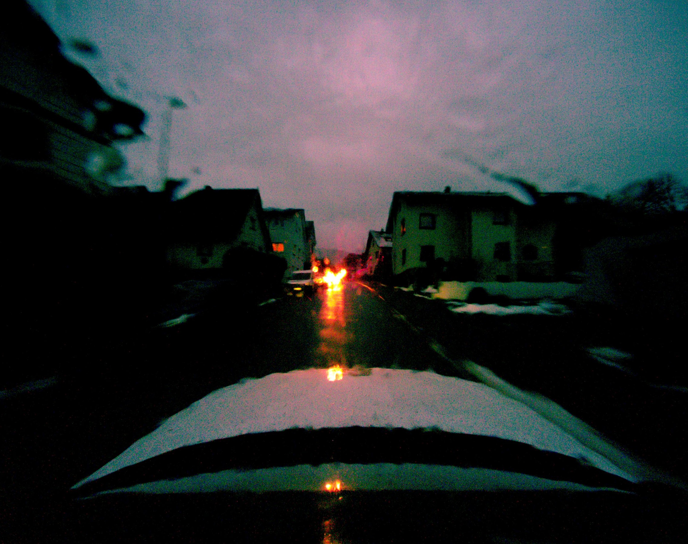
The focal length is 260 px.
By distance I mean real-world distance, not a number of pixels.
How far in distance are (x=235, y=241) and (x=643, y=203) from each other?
80.9 m

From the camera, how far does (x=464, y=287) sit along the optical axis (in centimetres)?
1314

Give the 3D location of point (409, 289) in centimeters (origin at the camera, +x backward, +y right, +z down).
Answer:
(-1914, 451, 142)

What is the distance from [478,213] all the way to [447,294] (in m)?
10.7

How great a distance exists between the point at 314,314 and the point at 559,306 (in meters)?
8.69

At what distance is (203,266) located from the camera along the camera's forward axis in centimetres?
1838

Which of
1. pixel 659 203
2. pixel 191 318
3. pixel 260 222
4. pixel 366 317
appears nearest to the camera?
pixel 191 318

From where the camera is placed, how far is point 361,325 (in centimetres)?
751

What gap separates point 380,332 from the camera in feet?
21.4

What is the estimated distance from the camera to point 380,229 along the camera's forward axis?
5732 centimetres

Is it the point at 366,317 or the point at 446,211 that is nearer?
the point at 366,317

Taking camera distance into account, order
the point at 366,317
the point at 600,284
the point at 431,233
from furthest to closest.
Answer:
the point at 431,233
the point at 600,284
the point at 366,317

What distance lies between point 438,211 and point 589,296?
13.9m

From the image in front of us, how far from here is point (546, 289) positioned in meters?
13.5

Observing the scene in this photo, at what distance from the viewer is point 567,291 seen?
1365 centimetres

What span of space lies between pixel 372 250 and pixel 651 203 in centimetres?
5301

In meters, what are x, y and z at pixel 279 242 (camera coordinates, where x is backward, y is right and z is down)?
(-31.33, -8.42, -3.36)

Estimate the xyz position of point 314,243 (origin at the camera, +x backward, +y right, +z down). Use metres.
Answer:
(-67.65, -8.88, -7.09)

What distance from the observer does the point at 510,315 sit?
802cm

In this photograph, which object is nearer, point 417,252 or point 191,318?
point 191,318

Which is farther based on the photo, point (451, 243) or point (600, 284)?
point (451, 243)

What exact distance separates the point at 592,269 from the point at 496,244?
14.2 metres

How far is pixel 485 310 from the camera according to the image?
886 cm
